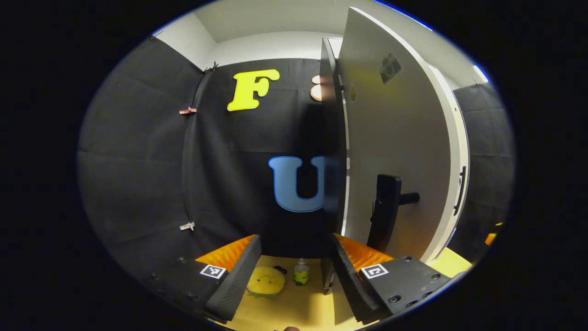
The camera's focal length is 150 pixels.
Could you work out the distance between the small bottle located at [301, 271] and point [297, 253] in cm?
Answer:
24 cm
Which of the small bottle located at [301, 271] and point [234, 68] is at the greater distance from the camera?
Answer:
point [234, 68]
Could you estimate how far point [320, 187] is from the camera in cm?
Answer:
65 cm
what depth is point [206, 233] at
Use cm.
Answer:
64 cm
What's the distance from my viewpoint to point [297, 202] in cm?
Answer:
66 cm
